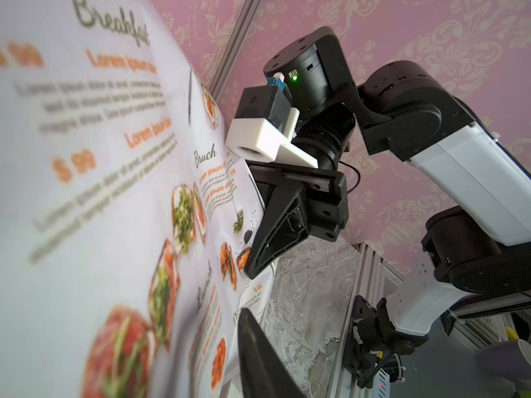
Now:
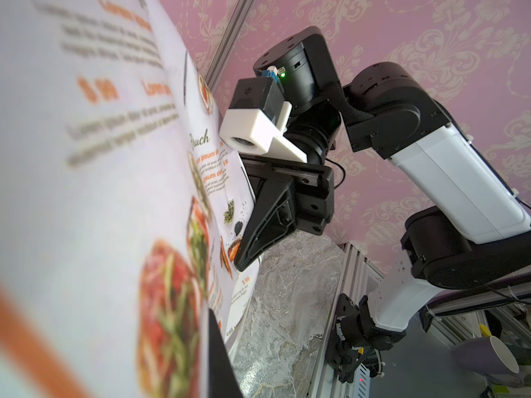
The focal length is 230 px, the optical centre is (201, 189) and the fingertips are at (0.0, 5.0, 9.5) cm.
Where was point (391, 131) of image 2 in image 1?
[410, 133]
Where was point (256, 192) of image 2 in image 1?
[266, 199]
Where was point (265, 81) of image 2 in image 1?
[270, 90]
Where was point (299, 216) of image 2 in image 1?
[311, 222]
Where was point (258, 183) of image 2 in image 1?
[267, 190]
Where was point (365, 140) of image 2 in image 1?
[382, 143]
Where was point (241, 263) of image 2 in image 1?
[251, 271]
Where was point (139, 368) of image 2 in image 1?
out of view
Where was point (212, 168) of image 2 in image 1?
[220, 181]
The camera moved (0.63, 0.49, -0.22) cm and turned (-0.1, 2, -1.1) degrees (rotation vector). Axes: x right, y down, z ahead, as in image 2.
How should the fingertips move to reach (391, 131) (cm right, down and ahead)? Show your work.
Same point in image 1: (410, 133)
Lens distortion: small
With the camera's turn undone = (410, 133) rotated by (0.1, -2, 1.1) degrees = (397, 138)
Disparity in y = 138 - 131 = 7 px, too small to triangulate
Depth: about 21.8 cm
Right of the camera: about 18.1 cm
Down from the camera: about -5.2 cm
From the fingertips = (right, down, depth) - fingertips = (18.1, -5.2, 21.8) - (0.0, 5.0, 9.5) = (18.1, -10.2, 12.3) cm
Is that point where the fingertips would close? no
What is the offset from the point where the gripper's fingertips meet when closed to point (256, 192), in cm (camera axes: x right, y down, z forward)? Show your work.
Same point in image 1: (266, 199)
Lens distortion: small
With the camera's turn undone = (266, 199) rotated by (0.1, -2, 1.1) degrees = (257, 200)
Disparity in y = 200 - 192 = 8 px, too small to triangulate
Depth: about 21.7 cm
Right of the camera = (x - centre x) * depth / focal length = (256 - 201) * 21.7 / 230 = 5.2 cm
Down from the camera = (y - centre y) * depth / focal length = (192 - 189) * 21.7 / 230 = 0.3 cm
From the fingertips = (right, down, depth) - fingertips = (5.2, 0.3, 21.7) - (0.0, 5.0, 9.5) = (5.2, -4.7, 12.2) cm
Is that point where the fingertips would close? no
